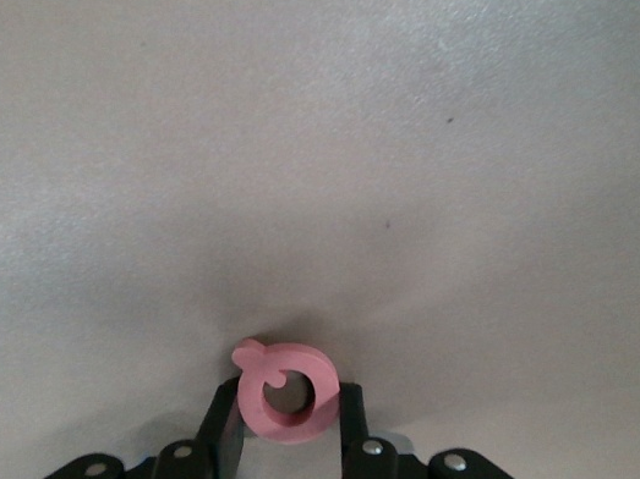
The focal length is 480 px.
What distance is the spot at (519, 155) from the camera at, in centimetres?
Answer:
14.5
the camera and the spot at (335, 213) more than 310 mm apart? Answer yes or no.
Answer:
no
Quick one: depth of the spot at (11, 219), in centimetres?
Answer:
14.7
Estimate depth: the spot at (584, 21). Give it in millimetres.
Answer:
139
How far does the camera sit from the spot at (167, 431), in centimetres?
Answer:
16.0
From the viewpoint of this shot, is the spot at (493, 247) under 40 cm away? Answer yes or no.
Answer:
yes
